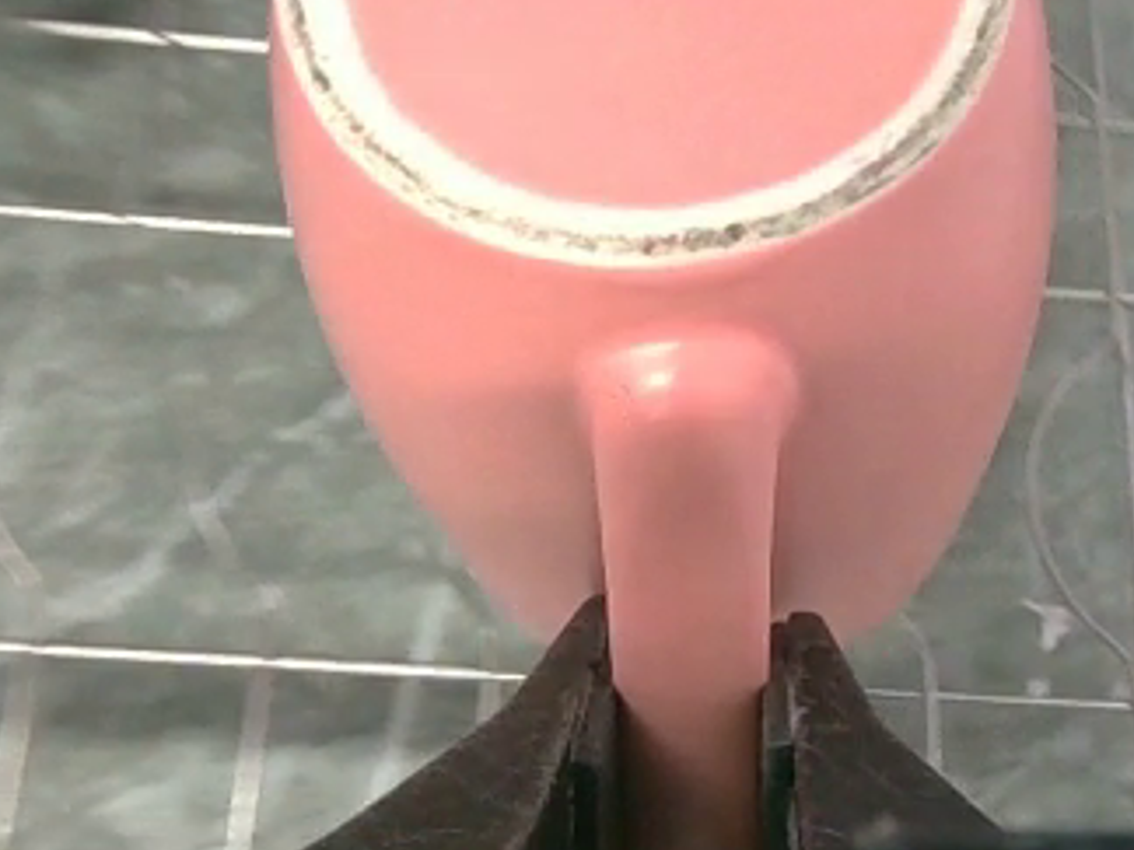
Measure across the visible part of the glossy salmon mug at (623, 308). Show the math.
Real span ≈ 6.3 cm
Endpoints: (326, 326), (1042, 284)
Apparent span = sqrt((1042 - 326)^2 + (326 - 284)^2) = 717 px
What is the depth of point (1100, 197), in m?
0.33
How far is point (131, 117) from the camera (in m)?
0.31
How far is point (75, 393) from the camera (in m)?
0.29
